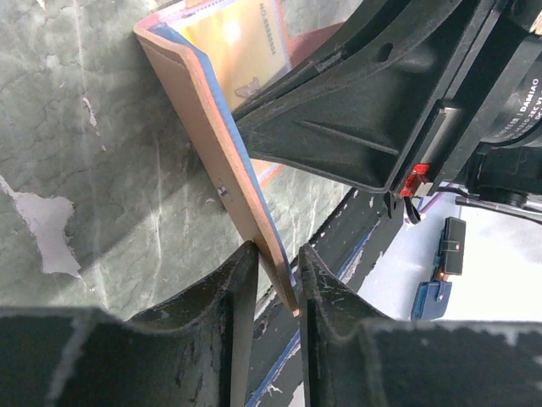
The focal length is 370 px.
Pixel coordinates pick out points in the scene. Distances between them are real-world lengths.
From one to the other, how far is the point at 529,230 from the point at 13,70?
1.123 meters

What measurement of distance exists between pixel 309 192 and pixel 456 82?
0.146m

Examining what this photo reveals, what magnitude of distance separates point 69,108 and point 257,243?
8.2cm

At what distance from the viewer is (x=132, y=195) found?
0.158 metres

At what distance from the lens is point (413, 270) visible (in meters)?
0.575

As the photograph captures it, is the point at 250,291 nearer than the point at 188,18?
Yes

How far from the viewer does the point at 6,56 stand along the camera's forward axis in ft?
0.376

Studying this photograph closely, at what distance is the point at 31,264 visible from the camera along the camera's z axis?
0.133 meters

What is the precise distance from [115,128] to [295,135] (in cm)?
7.5

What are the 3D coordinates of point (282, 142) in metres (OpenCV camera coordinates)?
(0.006, -0.028, 0.169)

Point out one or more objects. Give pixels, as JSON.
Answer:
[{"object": "reddish-brown leather bifold card holder", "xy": [190, 94]}]

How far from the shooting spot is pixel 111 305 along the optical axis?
0.161 m

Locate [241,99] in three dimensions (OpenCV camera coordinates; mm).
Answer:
(-15, -53, 189)

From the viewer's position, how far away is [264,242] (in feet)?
0.422

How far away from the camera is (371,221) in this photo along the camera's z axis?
0.378m

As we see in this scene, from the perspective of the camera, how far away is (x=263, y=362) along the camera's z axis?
0.873 ft

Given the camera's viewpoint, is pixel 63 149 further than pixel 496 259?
No
